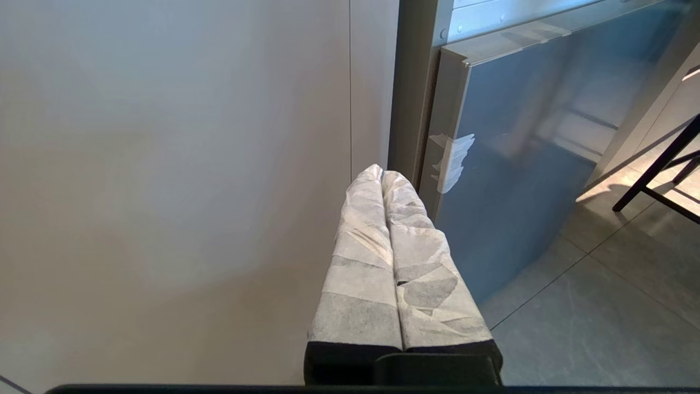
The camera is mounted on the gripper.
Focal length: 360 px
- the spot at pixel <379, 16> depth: 376mm
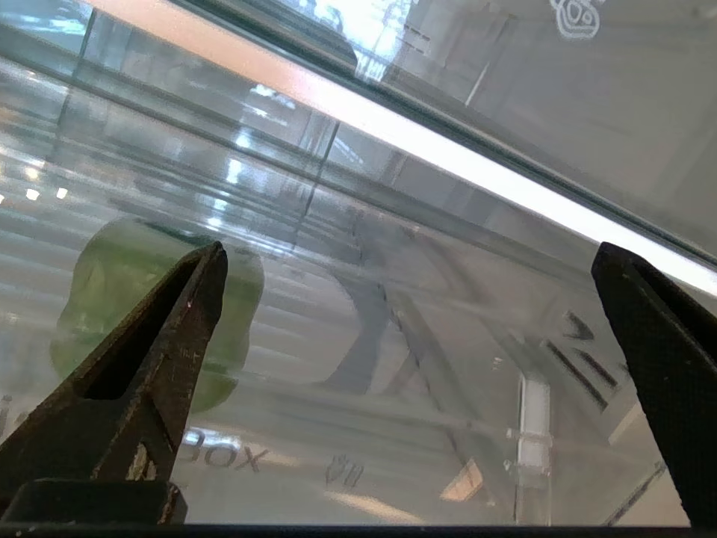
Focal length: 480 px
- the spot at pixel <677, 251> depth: 191mm
